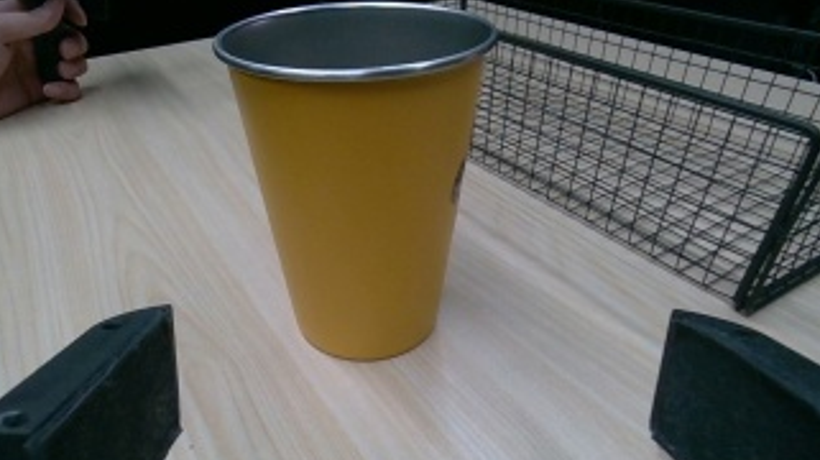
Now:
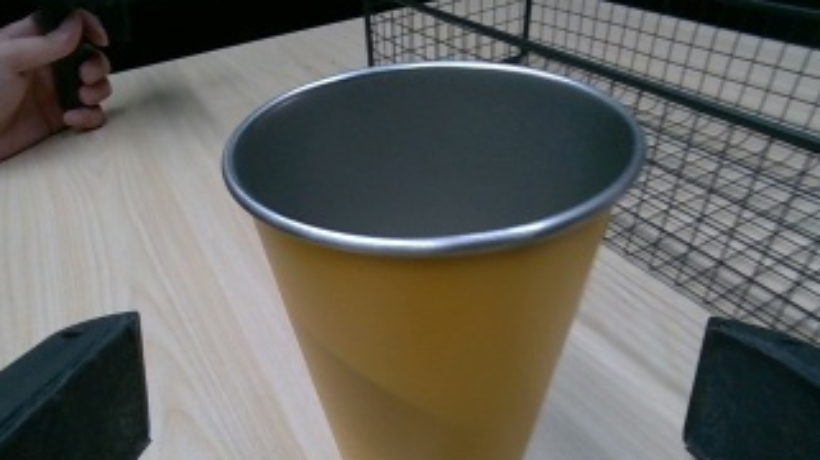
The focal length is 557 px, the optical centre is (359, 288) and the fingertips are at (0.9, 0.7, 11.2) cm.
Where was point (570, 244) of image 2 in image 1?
[449, 86]
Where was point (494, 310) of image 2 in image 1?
[401, 133]
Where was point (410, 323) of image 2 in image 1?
[344, 143]
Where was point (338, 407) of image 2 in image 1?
[293, 244]
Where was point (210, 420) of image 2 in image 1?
[187, 302]
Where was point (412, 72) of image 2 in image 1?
[349, 10]
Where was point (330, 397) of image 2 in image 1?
[287, 235]
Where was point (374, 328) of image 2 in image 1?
[320, 150]
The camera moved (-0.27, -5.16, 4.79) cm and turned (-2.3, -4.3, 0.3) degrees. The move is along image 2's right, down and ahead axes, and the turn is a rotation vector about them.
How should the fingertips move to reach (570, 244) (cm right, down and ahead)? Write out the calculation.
In image 1: (449, 86)
Lens distortion: small
With the camera's turn undone = (449, 86) rotated by (2.3, 4.3, -0.3) degrees = (493, 56)
Parallax in y = 56 - 244 = -188 px
Pixels from centre = 56 - 288 = -232 px
Depth = (focal length × move down - pixels from centre × move ahead) / parallax = (557 × (-5.16) - (-232) × 4.79) / (-188) = (-2874.12 - (-1111.28)) / (-188) = -1762.84 / (-188) = 9.4 cm
Right of the camera = (x - centre x) × depth / focal length = (570 - 359) × 9.4 / 557 = 3.6 cm
Down from the camera = (y - centre y) × depth / focal length = (244 - 288) × 9.4 / 557 = -0.7 cm
Offset = (right, down, depth) - fingertips = (3.6, -0.7, 9.4) - (0.9, 0.7, 11.2) = (2.7, -1.4, -1.8) cm
Is that point where the fingertips would close? no
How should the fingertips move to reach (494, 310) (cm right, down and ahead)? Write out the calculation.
In image 1: (401, 133)
Lens distortion: small
With the camera's turn undone = (401, 133) rotated by (2.3, 4.3, -0.3) degrees = (443, 107)
Parallax in y = 107 - 310 = -203 px
Pixels from centre = 107 - 288 = -181 px
Depth = (focal length × move down - pixels from centre × move ahead) / parallax = (557 × (-5.16) - (-181) × 4.79) / (-203) = (-2874.12 - (-866.99)) / (-203) = -2007.13 / (-203) = 9.9 cm
Right of the camera = (x - centre x) × depth / focal length = (494 - 359) × 9.9 / 557 = 2.4 cm
Down from the camera = (y - centre y) × depth / focal length = (310 - 288) × 9.9 / 557 = 0.4 cm
Offset = (right, down, depth) - fingertips = (2.4, 0.4, 9.9) - (0.9, 0.7, 11.2) = (1.5, -0.3, -1.3) cm
Is that point where the fingertips would close? yes
